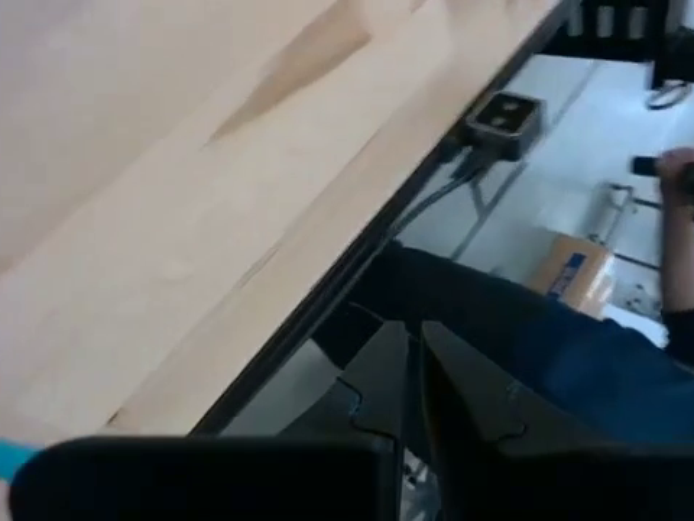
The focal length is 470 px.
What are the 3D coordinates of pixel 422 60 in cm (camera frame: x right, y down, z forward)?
(5.2, -13.6, 31.6)

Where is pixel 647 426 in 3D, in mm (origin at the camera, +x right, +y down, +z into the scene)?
(373, 206, 555)

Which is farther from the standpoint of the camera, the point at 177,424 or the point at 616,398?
the point at 616,398

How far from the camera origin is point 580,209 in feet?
11.17

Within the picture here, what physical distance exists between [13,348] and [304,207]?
0.523ft

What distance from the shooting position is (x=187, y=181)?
0.758 feet

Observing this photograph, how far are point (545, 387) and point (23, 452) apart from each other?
0.58 m

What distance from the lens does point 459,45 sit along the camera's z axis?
13.31 inches

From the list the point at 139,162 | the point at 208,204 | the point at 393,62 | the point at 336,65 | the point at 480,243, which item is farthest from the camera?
the point at 480,243

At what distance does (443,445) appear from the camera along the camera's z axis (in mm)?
86

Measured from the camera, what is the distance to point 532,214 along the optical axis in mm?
2824

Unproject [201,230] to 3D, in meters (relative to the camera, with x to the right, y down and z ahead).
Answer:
(-0.075, -0.015, 0.246)

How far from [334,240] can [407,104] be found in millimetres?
106

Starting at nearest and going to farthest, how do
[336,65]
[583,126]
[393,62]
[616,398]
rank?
[336,65] → [393,62] → [616,398] → [583,126]

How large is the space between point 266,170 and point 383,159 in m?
0.10

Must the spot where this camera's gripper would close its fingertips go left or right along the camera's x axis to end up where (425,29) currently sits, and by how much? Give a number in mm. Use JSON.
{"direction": "right", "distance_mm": 36}

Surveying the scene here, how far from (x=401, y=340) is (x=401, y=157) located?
0.854 feet

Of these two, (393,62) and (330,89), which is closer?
(330,89)

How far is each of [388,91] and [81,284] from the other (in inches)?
8.24

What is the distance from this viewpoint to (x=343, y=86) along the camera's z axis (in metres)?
0.28

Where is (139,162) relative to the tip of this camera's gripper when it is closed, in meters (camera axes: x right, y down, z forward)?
(-0.108, -0.063, 0.103)

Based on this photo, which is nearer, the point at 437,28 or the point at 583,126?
the point at 437,28

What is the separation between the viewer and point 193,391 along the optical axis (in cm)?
28.0

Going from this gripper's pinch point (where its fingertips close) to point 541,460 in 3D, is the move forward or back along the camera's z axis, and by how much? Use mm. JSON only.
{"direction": "back", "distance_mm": 59}

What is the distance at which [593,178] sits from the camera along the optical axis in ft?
10.97

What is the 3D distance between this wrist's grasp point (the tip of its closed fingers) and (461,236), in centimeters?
226.6

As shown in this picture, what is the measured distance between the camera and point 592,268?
9.950 feet
